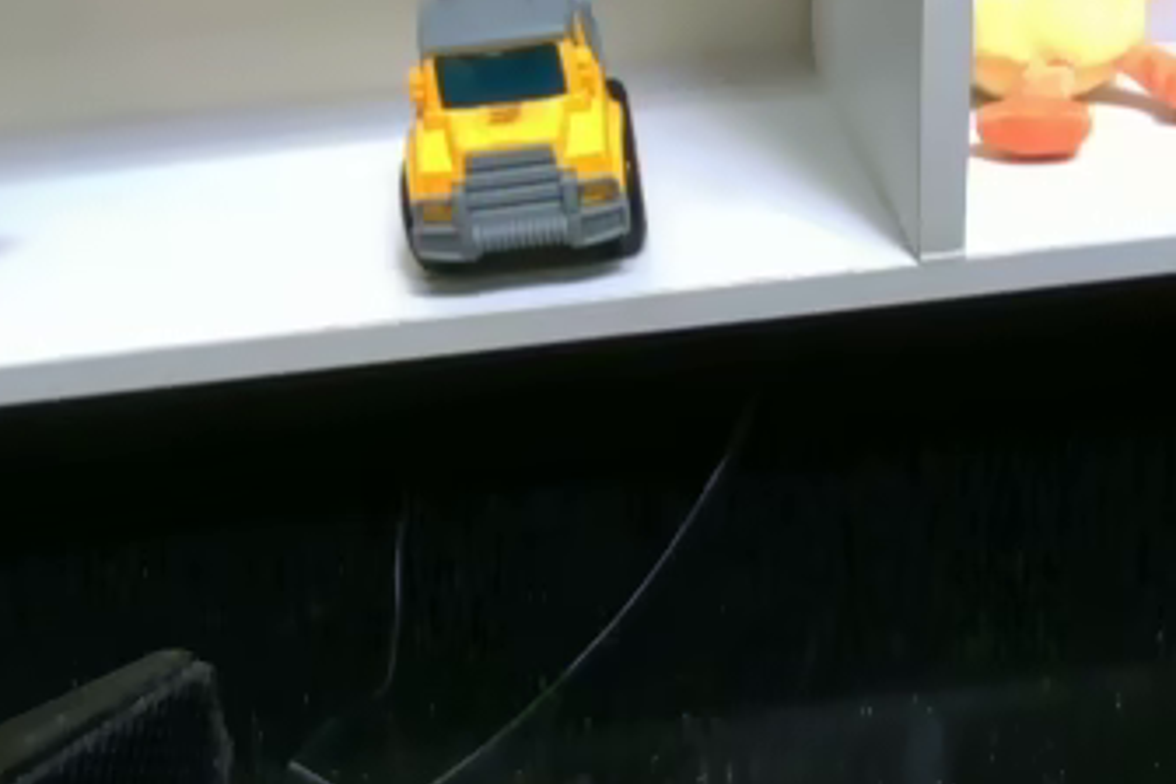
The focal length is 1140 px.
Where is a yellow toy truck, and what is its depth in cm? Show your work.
Position in the image: (516, 117)
Edge pixels: (411, 118), (624, 101)
Apparent span = sqrt((624 - 411)^2 + (118 - 101)^2) = 214 px
Actual span ≈ 5.5 cm
Distance = focal length * actual span / apparent span = 1140 * 5.5 / 214 = 29.3 cm
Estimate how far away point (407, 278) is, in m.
0.31
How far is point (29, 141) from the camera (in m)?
0.44
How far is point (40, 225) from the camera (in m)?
0.37
